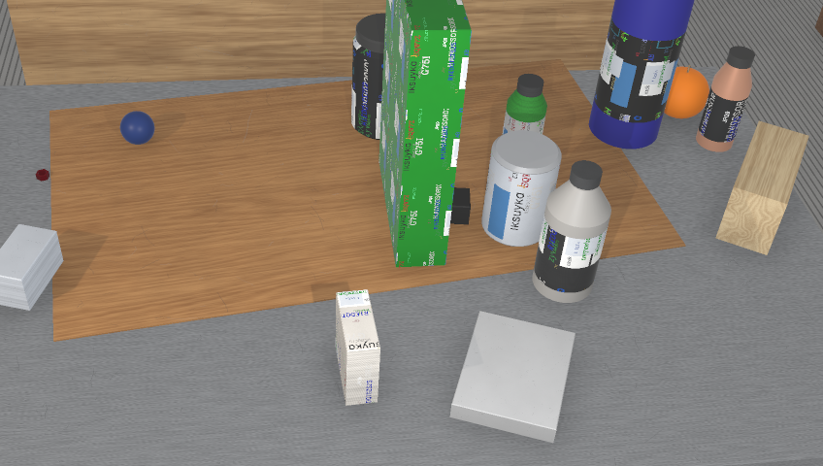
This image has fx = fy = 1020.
the ball seen at x=137, y=127 depth (centimeters) = 119.1
depth to the box seen at x=357, y=347 (centimeters) = 90.2
camera-to-bottle seen at x=572, y=236 distance (centimeters) = 100.2
distance from camera to the can seen at x=519, y=186 (centimeters) = 106.2
the spot at pixel x=354, y=93 vs the spot at pixel x=748, y=344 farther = spot at pixel x=354, y=93
estimated depth of the spot at pixel x=474, y=401 (centimeters) = 93.7
